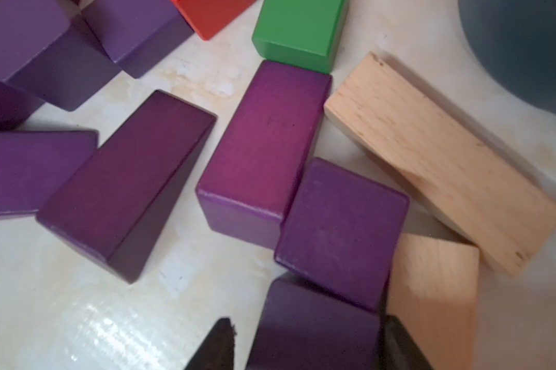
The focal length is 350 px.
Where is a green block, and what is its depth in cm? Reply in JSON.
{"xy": [305, 8], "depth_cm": 12.6}
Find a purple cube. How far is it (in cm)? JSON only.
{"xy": [246, 188], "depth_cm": 10.6}
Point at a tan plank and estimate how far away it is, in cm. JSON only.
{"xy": [467, 184], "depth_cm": 10.7}
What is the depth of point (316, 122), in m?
0.121
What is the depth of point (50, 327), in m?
0.124
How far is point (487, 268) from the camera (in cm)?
11.3
